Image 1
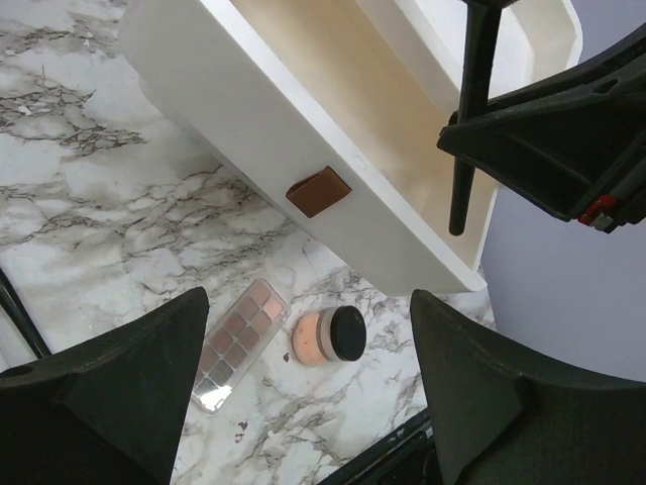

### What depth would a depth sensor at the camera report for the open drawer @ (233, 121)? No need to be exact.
about 9 inches

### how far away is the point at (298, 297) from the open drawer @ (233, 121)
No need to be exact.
about 10 inches

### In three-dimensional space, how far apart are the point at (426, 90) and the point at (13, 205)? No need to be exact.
about 12 inches

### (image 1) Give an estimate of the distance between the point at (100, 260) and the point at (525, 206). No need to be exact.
about 26 inches

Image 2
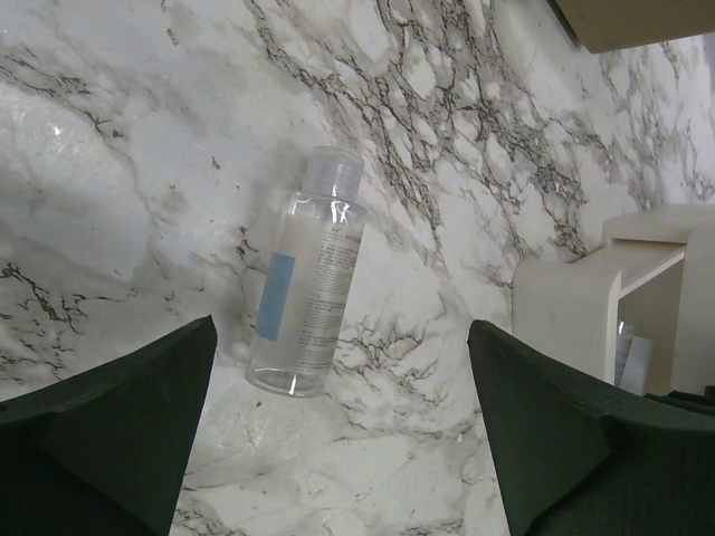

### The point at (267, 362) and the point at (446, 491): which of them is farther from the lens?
the point at (446, 491)

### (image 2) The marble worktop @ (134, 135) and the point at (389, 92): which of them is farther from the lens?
the point at (389, 92)

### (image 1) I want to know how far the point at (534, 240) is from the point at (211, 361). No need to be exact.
about 23 inches

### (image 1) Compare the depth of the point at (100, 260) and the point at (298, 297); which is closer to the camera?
the point at (100, 260)

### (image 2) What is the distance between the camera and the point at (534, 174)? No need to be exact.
about 14 inches

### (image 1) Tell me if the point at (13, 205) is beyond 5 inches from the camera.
yes

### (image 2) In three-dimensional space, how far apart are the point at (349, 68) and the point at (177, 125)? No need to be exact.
about 4 inches

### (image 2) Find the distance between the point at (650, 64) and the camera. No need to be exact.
about 17 inches

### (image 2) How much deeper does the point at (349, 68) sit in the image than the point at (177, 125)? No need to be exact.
about 2 inches

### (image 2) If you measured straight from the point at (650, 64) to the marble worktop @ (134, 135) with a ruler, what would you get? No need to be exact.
about 19 inches

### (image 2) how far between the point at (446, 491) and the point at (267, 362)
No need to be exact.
about 9 inches

